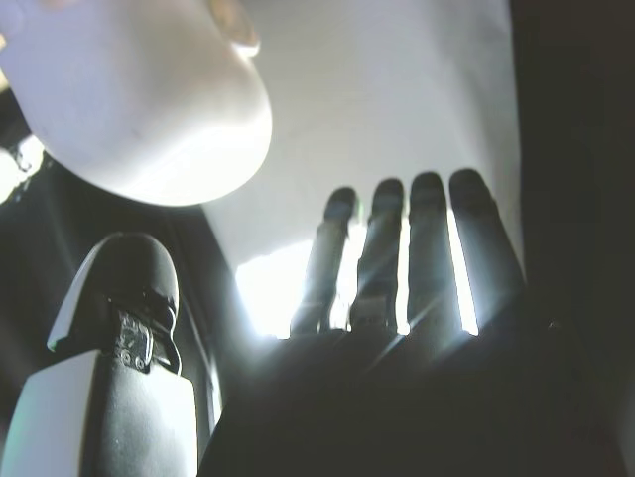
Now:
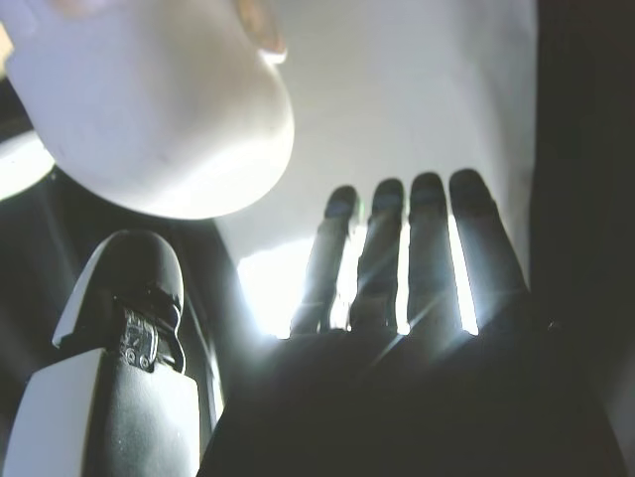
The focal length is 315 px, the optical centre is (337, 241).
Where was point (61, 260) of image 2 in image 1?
[64, 267]
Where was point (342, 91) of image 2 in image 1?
[329, 96]
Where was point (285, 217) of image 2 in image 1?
[279, 220]
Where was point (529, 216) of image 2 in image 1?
[519, 211]
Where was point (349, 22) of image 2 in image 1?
[333, 30]
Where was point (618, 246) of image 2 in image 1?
[609, 236]
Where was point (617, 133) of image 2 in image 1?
[597, 123]
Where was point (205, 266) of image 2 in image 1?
[204, 273]
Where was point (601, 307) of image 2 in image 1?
[598, 300]
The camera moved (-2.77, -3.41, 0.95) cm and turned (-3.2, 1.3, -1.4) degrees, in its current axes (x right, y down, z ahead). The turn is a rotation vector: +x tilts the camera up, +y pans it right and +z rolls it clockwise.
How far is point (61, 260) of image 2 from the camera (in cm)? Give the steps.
In image 1: (64, 267)
Lens distortion: too large to triangulate
Estimated depth ≈ 61.7 cm
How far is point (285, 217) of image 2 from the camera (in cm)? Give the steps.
In image 1: (279, 220)
Lens distortion: small
With the camera's turn undone = (279, 220) rotated by (3.2, -1.3, 1.4) degrees = (272, 201)
Disparity in y = 201 − 217 = -16 px
Pixels from centre = 201 − 241 = -40 px
Depth = (focal length × move down − pixels from centre × move ahead) / disparity = (315 × (-3.41) − (-40) × 0.95) / (-16) = (-1074.15 − (-38)) / (-16) = -1036.15 / (-16) = 64.8 cm
